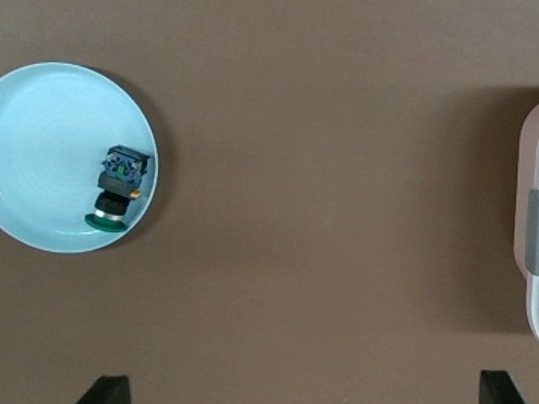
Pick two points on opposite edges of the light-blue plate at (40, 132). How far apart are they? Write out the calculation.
Real size ≈ 18.3 cm
Opposite edges: (18, 240), (101, 76)
Size in the image = √((101 - 18)² + (240 - 76)²) = 184 px
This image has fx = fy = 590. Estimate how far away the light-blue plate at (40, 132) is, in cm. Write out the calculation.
Distance from the camera = focal length × real size / size in the image = 590 × 18.3 / 184 = 58.7 cm
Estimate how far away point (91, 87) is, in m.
0.56
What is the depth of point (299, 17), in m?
0.56
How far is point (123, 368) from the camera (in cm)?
62.0
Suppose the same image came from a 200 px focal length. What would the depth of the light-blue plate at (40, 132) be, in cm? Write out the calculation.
Distance from the camera = focal length × real size / size in the image = 200 × 18.3 / 184 = 19.9 cm
